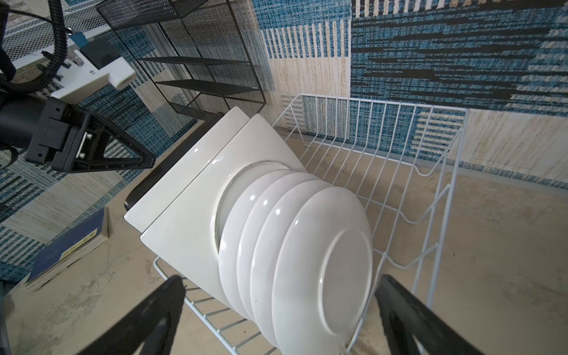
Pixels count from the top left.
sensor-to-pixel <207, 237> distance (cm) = 23.5
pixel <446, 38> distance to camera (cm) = 30.6
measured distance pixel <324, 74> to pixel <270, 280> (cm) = 42.0
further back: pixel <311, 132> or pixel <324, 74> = pixel <311, 132>
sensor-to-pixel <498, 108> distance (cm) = 32.7
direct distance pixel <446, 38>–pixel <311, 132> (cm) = 34.1
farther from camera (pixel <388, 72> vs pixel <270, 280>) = pixel <388, 72>
